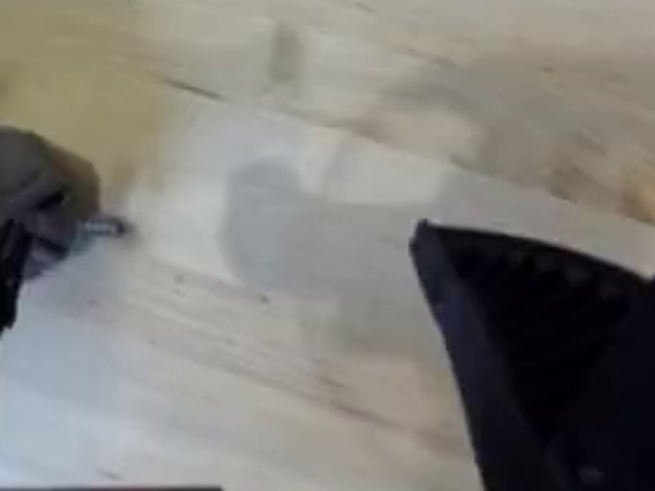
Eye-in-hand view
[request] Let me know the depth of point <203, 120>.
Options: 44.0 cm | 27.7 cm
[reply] 44.0 cm
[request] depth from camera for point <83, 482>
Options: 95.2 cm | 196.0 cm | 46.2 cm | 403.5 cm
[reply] 46.2 cm
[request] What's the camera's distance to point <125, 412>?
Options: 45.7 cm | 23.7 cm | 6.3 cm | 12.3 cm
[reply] 45.7 cm
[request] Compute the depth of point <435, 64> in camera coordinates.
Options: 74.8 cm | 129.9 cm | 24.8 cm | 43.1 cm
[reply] 43.1 cm
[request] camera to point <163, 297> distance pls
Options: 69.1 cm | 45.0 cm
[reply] 45.0 cm
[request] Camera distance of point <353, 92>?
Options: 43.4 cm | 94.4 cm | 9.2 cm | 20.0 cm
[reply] 43.4 cm
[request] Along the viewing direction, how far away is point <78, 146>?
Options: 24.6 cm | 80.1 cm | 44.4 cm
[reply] 44.4 cm
